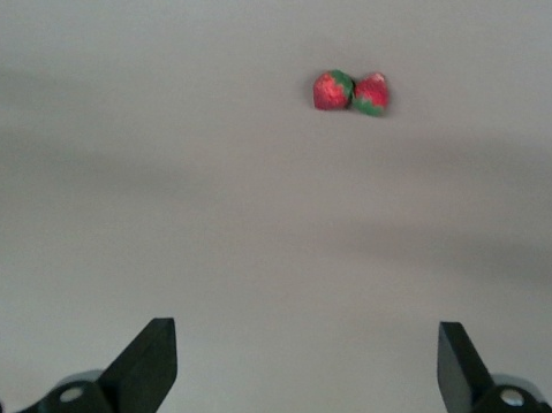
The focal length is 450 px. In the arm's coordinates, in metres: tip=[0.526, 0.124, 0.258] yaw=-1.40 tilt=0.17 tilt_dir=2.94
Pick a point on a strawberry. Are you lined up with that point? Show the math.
Strawberry: at (372, 91)
Where the gripper would land: (342, 156)
Offset right in the image ≈ 0.026 m
Offset up in the image ≈ 0.062 m
Image right, in the arm's axes = (cos(yaw), sin(yaw)) = (cos(-1.40), sin(-1.40)) = (0.170, -0.985)
Image up, in the arm's axes = (-sin(yaw), cos(yaw)) = (0.985, 0.170)
Move = offset right × image right + offset up × image up = 0.026 × (0.170, -0.985) + 0.062 × (0.985, 0.170) = (0.065, -0.015) m
New position = tip + move = (0.526, 0.124) + (0.065, -0.015) = (0.591, 0.109) m
Distance to move = √(0.065² + (-0.015)²) = 0.067 m
Lined up (within 0.02 m)? 0.067 ≥ 0.02, so no
